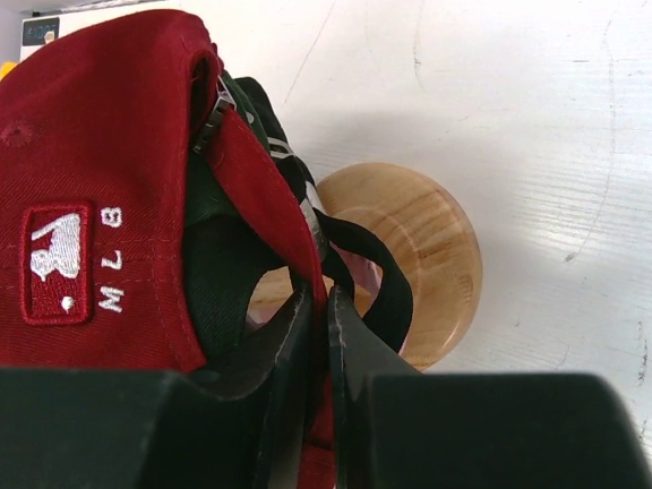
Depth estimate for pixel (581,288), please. around 10.0 inches
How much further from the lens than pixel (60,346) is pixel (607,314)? around 4.7 inches
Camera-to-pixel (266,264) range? around 6.1 inches
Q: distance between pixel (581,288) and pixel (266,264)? around 7.8 inches
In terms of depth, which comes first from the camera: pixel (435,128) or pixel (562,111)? pixel (562,111)
